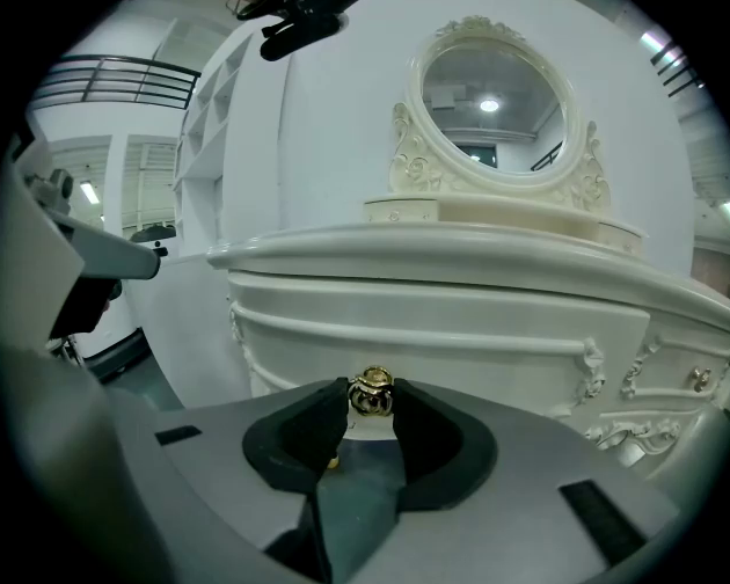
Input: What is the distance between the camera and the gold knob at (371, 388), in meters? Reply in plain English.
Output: In camera coordinates, the gold knob at (371, 388) has a depth of 0.096 meters.
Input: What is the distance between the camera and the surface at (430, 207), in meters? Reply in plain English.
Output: In camera coordinates, the surface at (430, 207) has a depth of 0.324 meters.
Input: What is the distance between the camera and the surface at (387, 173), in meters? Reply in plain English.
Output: In camera coordinates, the surface at (387, 173) has a depth of 0.468 meters.
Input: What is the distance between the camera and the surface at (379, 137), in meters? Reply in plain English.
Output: In camera coordinates, the surface at (379, 137) has a depth of 0.443 meters.
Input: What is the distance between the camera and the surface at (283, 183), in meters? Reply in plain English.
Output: In camera coordinates, the surface at (283, 183) has a depth of 0.643 meters.
